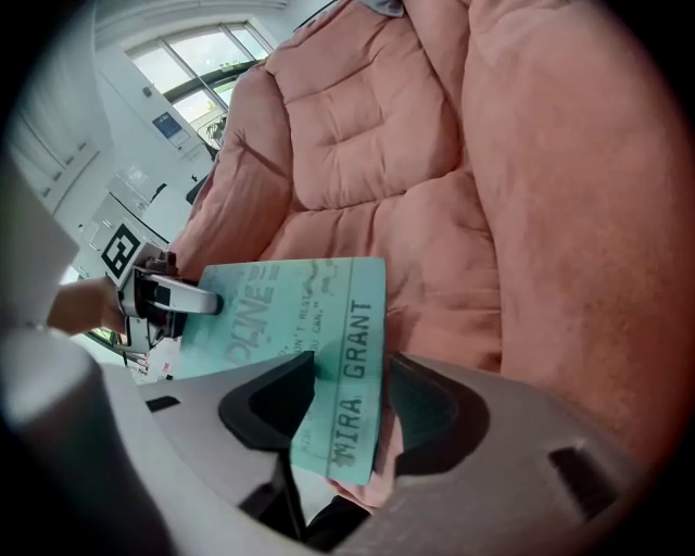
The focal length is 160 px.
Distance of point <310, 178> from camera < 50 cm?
Yes.
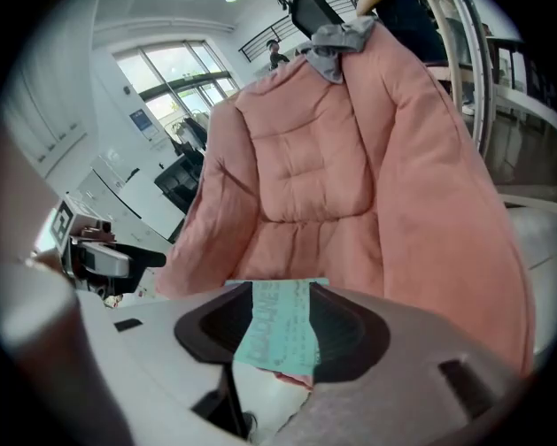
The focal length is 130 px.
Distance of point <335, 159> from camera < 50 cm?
Yes.
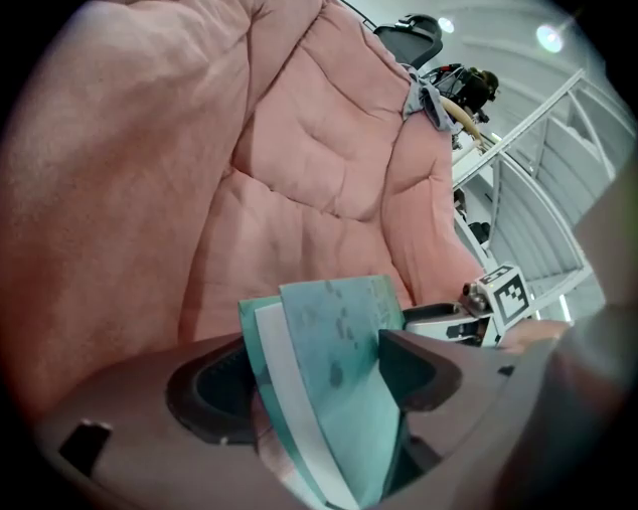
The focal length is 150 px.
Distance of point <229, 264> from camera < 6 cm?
No.
